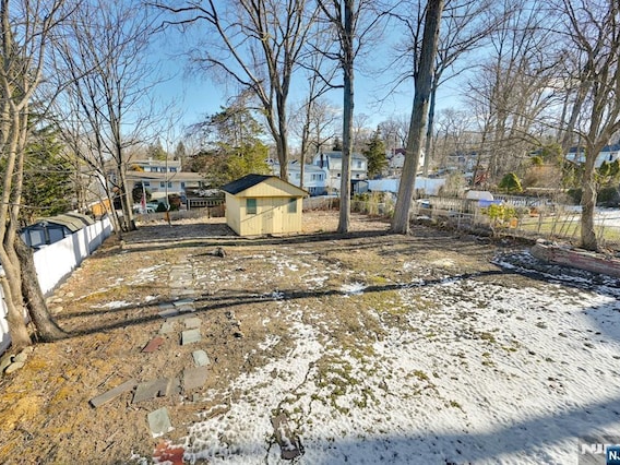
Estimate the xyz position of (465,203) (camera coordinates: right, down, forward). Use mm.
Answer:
(6945, -1317, 12408)

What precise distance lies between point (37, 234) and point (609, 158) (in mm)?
58440

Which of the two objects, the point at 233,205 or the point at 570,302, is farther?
the point at 233,205

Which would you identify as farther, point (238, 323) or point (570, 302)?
point (570, 302)

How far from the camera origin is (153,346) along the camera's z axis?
3.19 m

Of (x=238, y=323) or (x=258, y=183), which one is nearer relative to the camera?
(x=238, y=323)

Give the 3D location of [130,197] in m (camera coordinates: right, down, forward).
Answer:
(-8.22, -1.63, 11.85)

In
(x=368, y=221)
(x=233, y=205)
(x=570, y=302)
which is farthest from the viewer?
(x=368, y=221)

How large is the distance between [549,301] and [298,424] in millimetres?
4654

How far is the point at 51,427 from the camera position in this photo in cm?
211

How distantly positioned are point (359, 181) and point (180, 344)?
25538 mm

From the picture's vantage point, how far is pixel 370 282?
5.35 meters

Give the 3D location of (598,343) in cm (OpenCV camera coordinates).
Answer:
(354, 136, 348)

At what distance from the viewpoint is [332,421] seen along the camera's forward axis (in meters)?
2.29

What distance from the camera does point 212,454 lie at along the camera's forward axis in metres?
1.96

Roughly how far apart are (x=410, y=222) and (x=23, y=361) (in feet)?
40.9

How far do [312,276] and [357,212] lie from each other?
11.6 metres

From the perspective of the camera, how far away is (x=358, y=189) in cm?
2748

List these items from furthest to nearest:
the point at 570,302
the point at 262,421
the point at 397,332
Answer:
the point at 570,302
the point at 397,332
the point at 262,421

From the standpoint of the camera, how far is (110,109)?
9.90 metres

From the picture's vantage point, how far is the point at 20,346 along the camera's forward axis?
2.99 metres

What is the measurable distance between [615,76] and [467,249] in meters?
4.79

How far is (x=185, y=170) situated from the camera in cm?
3522
